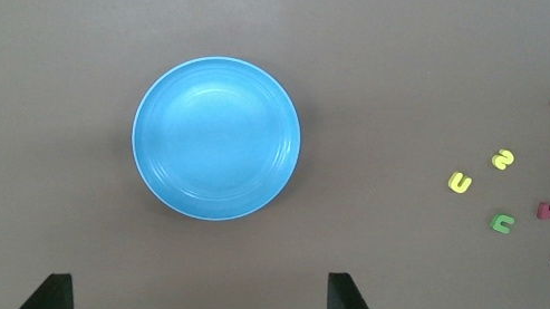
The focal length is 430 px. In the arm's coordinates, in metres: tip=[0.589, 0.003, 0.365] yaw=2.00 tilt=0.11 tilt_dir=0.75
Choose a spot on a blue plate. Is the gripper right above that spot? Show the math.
Blue plate: at (216, 126)
Where the gripper would land: (209, 113)
Gap right in the picture ≈ 0.008 m
Gap up in the picture ≈ -0.017 m
Picture right, in the arm's axes = (cos(yaw), sin(yaw)) = (cos(2.00), sin(2.00)) = (-0.416, 0.909)
Picture up, in the arm's axes = (-sin(yaw), cos(yaw)) = (-0.909, -0.416)
Move = gap right × picture right + gap up × picture up = 0.008 × (-0.416, 0.909) + (-0.017) × (-0.909, -0.416) = (0.012, 0.014) m
Goal = tip + move = (0.589, 0.003) + (0.012, 0.014) = (0.601, 0.017) m
Length of the move = √(0.012² + 0.014²) = 0.018 m
Lined up (within 0.02 m)? 0.018 < 0.02, so yes
